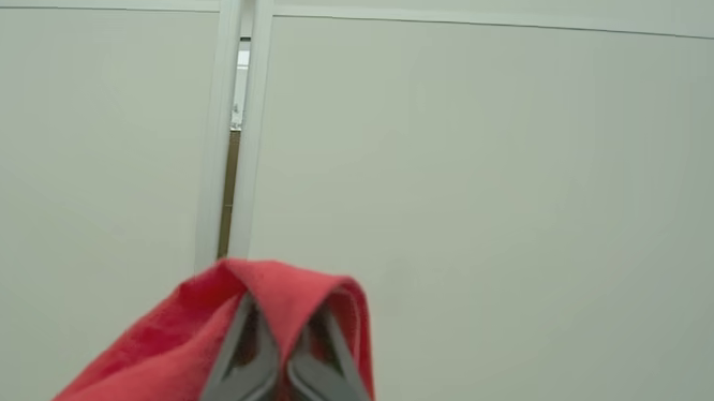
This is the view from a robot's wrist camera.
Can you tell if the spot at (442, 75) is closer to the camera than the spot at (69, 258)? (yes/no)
No.

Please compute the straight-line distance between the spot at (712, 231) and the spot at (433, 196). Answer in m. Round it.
0.40

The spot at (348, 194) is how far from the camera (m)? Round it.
0.83

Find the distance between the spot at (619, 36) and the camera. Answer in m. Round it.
0.91

